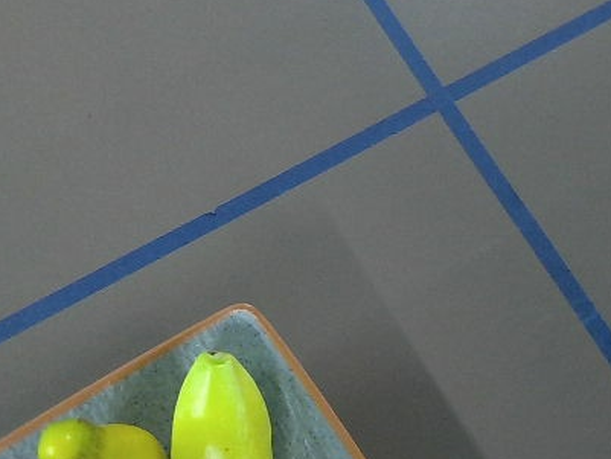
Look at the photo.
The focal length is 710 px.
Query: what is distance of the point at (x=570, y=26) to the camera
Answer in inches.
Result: ~15.2 in
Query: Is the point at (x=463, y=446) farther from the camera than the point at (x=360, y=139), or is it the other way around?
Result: The point at (x=360, y=139)
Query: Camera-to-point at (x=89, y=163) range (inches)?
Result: ~14.8 in
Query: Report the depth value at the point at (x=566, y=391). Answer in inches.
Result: ~12.9 in
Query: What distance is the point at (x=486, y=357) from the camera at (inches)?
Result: ~13.2 in
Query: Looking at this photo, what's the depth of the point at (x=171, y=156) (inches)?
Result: ~14.8 in
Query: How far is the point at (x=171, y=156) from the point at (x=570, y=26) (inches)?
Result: ~9.0 in
